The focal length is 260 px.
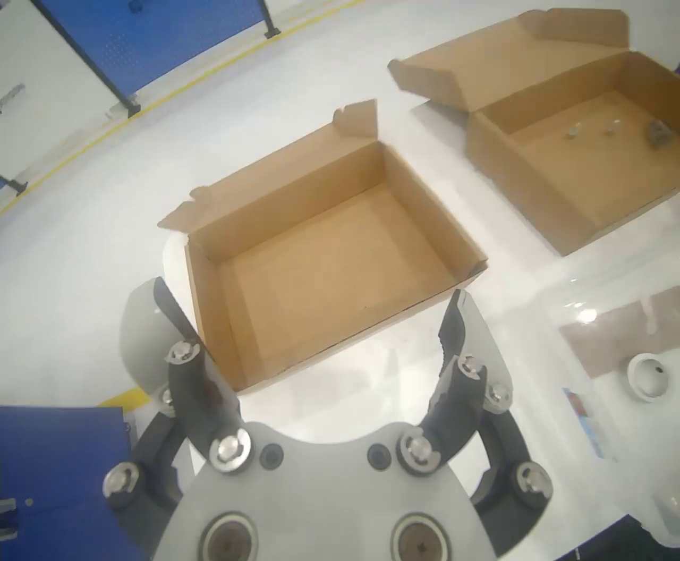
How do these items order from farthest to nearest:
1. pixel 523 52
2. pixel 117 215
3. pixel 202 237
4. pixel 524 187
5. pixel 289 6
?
pixel 289 6 > pixel 117 215 > pixel 523 52 > pixel 202 237 > pixel 524 187

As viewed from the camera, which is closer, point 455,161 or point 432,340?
point 432,340

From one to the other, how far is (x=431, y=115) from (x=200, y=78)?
2.847 metres

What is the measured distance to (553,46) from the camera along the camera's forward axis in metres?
0.396

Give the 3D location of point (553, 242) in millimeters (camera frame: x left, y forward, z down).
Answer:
(-278, 302, -46)

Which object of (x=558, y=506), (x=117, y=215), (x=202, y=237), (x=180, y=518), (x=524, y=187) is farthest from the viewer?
(x=117, y=215)

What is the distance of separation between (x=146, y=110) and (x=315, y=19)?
1.832 metres

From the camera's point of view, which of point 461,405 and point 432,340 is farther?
point 432,340

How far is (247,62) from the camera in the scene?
2.209m

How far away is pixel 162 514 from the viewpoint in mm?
59

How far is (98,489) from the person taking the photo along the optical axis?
2.850 ft

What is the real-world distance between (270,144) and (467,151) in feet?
5.072

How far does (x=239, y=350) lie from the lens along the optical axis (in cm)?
34.1

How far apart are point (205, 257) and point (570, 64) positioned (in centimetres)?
62.3

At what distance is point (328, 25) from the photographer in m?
2.146

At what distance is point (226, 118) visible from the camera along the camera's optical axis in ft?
6.196

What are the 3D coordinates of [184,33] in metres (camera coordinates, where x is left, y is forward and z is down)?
(1.285, 2.063, -2.175)

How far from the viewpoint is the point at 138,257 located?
1556 millimetres

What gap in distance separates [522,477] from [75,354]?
6.796 ft

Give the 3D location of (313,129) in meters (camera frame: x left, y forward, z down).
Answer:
(0.105, 1.584, -0.947)

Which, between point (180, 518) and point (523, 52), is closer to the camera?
point (180, 518)

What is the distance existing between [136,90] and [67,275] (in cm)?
192.3

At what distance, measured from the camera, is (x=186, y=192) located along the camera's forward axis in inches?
65.56
